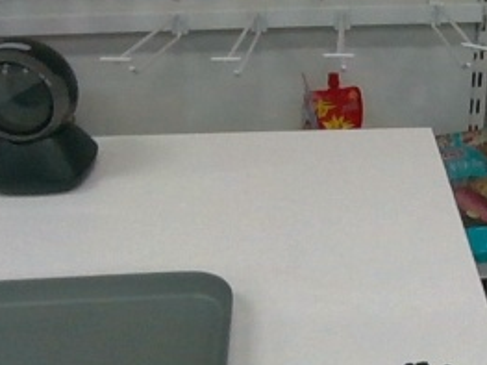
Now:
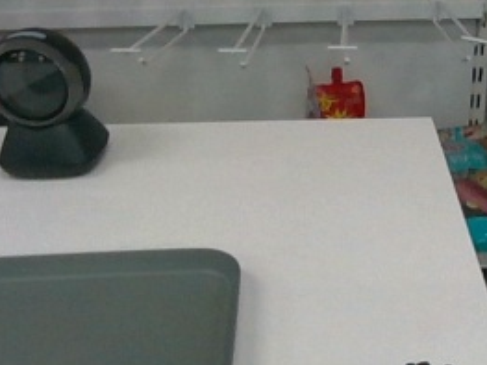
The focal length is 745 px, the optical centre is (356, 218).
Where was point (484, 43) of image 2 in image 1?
[483, 49]
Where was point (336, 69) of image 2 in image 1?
[332, 74]
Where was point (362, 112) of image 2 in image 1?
[359, 118]
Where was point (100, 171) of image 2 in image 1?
[89, 187]
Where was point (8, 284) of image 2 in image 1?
out of view
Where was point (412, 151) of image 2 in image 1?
[410, 163]
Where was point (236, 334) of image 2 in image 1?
[228, 364]
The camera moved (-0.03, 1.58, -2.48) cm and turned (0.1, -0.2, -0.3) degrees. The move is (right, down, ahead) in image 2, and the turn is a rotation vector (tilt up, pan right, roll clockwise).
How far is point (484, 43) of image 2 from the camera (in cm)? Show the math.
In image 1: (483, 49)
Lens distortion: small
Without the rotation = (483, 49) rotated by (-0.1, 0.2, 0.3) degrees = (487, 51)
Parallax in y = 51 − 43 = 8 px, too small to triangulate
Depth by eye ≈ 127.1 cm
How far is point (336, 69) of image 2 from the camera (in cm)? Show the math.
In image 1: (332, 74)
Lens distortion: small
Without the rotation = (332, 74) rotated by (-0.1, 0.2, 0.3) degrees = (335, 75)
Parallax in y = 75 − 69 = 6 px, too small to triangulate
Depth by eye ≈ 123.7 cm
